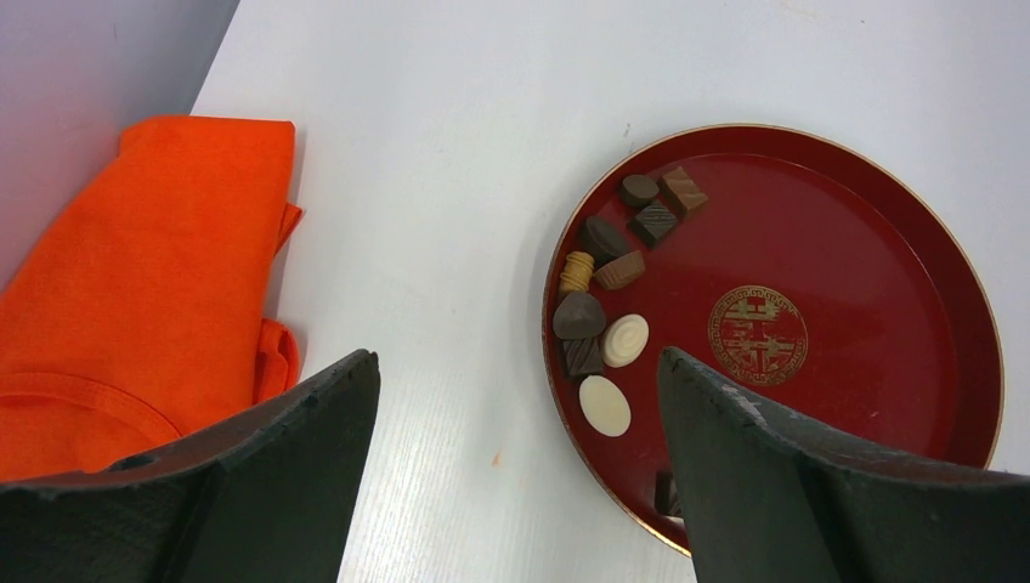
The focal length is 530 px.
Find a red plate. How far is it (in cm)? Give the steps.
Location: (813, 245)
Opposite edges: (551, 381), (966, 260)
Size in the image = sqrt((966 - 551)^2 + (381 - 260)^2) = 432 px
Actual size ≈ 30.1 cm
Distance = focal length * actual size / size in the image = 530 * 30.1 / 432 = 36.9 cm
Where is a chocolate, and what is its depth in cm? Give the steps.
Location: (581, 321)
Opposite edges: (554, 315), (605, 315)
Size in the image = 605 - 554 = 51 px
Actual size ≈ 3.3 cm
Distance = focal length * actual size / size in the image = 530 * 3.3 / 51 = 34.3 cm
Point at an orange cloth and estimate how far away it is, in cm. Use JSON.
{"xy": [145, 352], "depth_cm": 32.3}
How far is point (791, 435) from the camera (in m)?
0.084
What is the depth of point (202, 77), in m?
0.438
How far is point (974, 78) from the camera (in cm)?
42.9
